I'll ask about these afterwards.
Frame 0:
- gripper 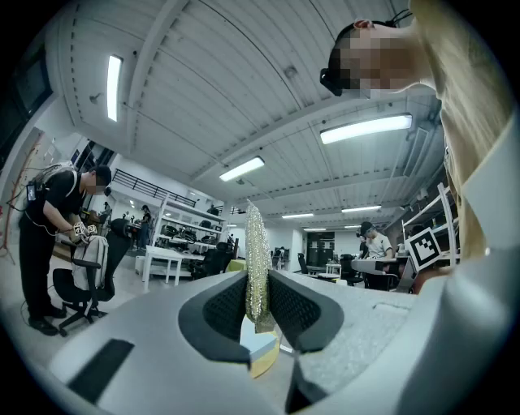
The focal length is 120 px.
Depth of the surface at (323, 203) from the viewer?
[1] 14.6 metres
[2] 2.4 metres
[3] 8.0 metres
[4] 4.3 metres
[4]
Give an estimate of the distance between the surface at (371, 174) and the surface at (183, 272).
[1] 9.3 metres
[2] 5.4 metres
[2]
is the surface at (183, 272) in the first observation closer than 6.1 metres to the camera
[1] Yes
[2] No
[1]
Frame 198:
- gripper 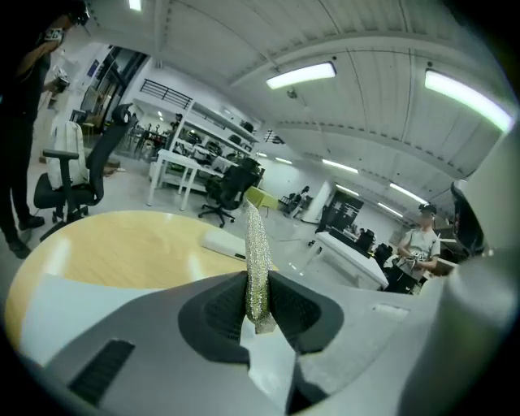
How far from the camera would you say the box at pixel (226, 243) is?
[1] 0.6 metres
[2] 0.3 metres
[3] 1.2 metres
[2]
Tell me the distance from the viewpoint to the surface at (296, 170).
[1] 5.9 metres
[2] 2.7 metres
[1]
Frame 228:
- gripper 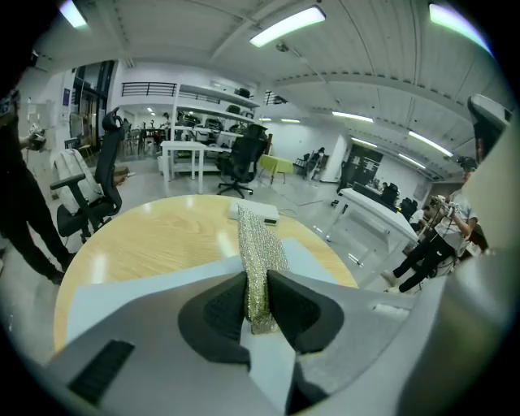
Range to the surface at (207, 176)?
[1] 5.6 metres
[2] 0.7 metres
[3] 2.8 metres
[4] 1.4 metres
[3]
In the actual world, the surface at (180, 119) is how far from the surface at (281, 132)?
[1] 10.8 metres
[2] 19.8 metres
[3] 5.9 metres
[3]
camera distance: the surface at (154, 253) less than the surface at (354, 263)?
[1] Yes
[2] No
[1]
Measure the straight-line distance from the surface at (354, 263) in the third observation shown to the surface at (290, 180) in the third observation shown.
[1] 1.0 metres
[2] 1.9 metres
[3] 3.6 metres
[3]
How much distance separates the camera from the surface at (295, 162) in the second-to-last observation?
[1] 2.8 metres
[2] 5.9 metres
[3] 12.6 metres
[2]
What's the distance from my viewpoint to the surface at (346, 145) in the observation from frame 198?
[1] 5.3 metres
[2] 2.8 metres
[2]
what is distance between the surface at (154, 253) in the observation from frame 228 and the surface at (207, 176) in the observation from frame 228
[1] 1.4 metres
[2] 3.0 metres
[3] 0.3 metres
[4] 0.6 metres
[2]
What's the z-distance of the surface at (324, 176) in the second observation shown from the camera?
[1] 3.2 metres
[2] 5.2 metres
[2]
